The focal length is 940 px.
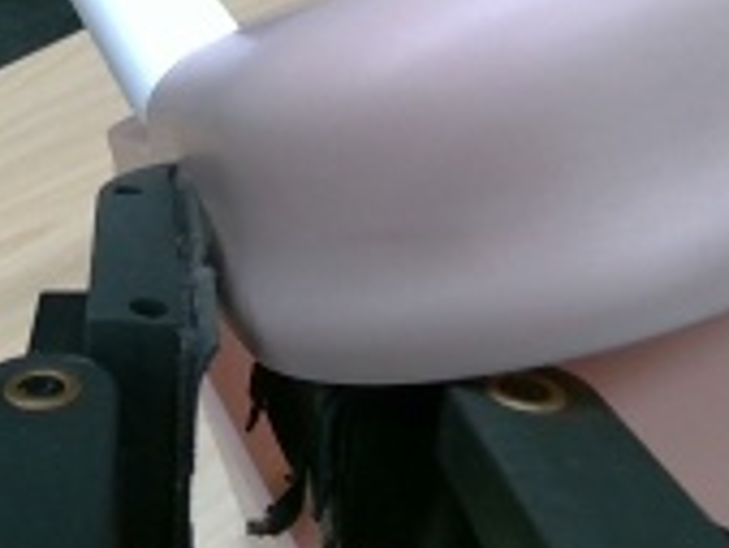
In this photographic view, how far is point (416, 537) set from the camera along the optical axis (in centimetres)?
8.7

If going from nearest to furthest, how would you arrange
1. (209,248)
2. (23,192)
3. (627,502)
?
1. (627,502)
2. (209,248)
3. (23,192)

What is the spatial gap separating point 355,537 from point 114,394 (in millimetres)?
28

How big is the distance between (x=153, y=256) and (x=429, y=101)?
0.105ft

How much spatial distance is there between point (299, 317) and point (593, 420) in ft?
0.077

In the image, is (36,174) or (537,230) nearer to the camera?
(537,230)

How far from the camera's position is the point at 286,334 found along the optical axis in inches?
3.22

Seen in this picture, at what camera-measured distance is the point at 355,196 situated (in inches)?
2.92

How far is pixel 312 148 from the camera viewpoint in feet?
0.240

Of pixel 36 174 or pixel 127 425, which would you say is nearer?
pixel 127 425

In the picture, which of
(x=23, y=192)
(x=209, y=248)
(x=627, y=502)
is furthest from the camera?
(x=23, y=192)

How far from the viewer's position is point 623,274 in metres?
0.077

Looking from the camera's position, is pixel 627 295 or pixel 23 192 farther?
pixel 23 192

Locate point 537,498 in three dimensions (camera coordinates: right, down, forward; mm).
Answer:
(11, 14, 67)

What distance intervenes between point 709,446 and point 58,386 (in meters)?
0.277

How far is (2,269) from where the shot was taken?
36.1cm

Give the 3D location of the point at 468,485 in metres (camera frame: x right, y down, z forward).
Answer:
(0.007, 0.016, 0.075)

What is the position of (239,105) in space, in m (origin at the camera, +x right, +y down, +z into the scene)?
(-0.010, -0.014, 0.076)

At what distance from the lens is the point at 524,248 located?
7.5cm

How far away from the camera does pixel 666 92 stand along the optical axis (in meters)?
0.074

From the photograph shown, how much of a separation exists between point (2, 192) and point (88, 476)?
35.7 cm

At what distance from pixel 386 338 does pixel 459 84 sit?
21 mm

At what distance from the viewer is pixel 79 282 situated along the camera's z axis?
356mm
